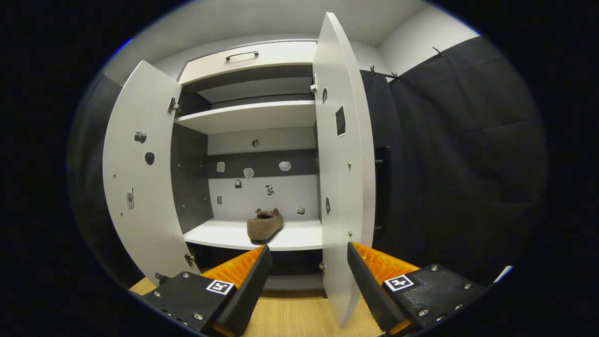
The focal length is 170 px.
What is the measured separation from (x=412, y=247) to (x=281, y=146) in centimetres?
113.9

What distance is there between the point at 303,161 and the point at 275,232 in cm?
38.1

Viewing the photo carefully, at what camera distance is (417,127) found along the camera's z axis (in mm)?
841

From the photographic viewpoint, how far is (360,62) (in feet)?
3.332

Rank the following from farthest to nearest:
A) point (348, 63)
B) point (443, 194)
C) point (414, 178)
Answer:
point (414, 178), point (443, 194), point (348, 63)

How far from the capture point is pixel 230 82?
51.8 centimetres

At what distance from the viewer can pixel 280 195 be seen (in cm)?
74.5

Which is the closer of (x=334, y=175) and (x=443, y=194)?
(x=334, y=175)

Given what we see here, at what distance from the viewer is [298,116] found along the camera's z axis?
1.884 ft

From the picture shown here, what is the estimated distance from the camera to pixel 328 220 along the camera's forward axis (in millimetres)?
331

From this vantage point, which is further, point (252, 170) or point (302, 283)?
point (252, 170)

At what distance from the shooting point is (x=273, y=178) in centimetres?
74.5

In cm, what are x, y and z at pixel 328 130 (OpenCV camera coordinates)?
(5.4, -8.2, 29.6)

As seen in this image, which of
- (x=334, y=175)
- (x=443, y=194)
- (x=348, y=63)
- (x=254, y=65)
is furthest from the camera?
(x=443, y=194)

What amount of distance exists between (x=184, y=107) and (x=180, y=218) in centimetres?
48.2

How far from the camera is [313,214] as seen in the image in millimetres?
746

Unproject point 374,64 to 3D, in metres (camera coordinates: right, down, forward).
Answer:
(0.648, -1.050, 1.029)

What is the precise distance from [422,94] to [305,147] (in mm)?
919

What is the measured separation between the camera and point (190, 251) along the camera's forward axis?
436 mm

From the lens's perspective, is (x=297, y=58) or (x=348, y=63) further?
(x=297, y=58)

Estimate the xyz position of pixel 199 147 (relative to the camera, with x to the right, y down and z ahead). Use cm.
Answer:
(-47.1, -11.4, 65.3)

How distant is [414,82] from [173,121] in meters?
1.419

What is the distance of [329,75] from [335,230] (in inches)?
12.75
